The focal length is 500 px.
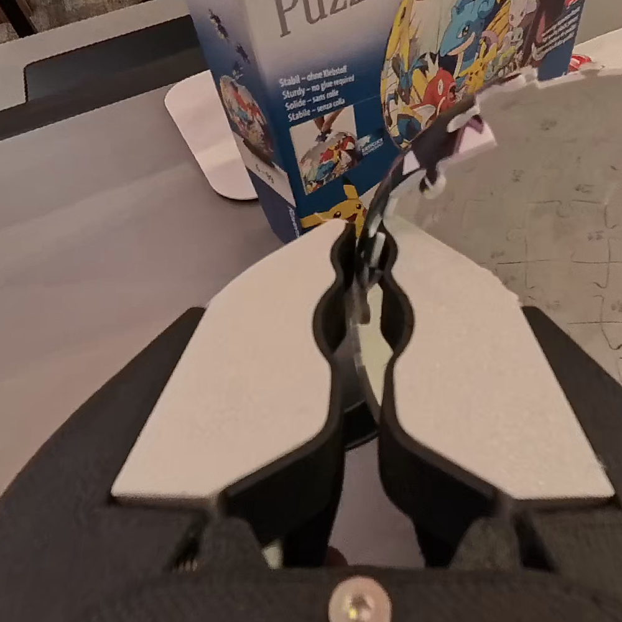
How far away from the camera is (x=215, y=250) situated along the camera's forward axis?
0.288 metres

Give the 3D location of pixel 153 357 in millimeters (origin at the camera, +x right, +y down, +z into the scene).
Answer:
(-25, 7, 88)

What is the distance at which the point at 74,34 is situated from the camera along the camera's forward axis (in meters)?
0.487

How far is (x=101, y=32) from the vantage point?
0.481 m

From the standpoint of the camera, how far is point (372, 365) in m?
0.144

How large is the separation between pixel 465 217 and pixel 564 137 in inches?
1.47

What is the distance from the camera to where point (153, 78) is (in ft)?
1.355

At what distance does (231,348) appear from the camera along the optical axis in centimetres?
8.8

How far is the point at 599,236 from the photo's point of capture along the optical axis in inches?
6.23

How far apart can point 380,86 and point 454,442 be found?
6.92 inches

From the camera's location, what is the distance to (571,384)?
0.248 ft

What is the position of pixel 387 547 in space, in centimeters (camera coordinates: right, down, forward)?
(2.9, 8.4, 18.8)

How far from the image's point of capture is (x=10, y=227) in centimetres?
33.1

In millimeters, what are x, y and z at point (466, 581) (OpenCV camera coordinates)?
(16, 27, 53)
